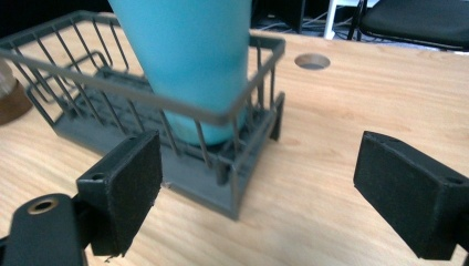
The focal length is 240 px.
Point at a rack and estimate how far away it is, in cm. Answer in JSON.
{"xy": [65, 74], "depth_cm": 16.2}
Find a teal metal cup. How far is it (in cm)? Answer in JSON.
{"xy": [188, 34], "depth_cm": 11.2}
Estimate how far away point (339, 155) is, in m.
0.22
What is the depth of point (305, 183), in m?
0.20
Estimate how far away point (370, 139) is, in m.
0.08
